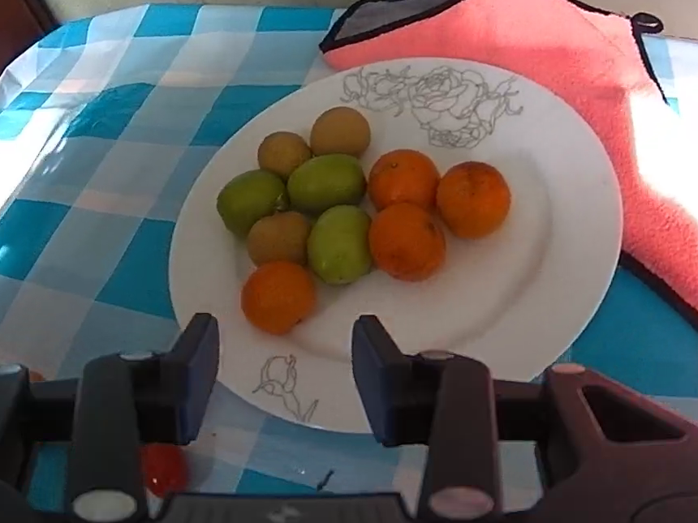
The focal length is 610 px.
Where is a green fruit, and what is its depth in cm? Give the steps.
Pixel: (337, 243)
Edges: (338, 206), (340, 285)
Apparent span = sqrt((340 - 338)^2 + (285 - 206)^2) = 79 px
True span: about 3.3 cm
Distance = focal length * true span / apparent span = 610 * 3.3 / 79 = 25.5 cm
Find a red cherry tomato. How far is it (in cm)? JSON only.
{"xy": [165, 473], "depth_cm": 20.8}
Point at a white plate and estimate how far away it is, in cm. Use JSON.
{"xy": [513, 298], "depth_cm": 22.0}
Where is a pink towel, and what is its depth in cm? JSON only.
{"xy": [584, 53], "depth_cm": 27.4}
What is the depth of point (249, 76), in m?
0.40
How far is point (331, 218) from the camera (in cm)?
25.1
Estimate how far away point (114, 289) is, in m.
0.30
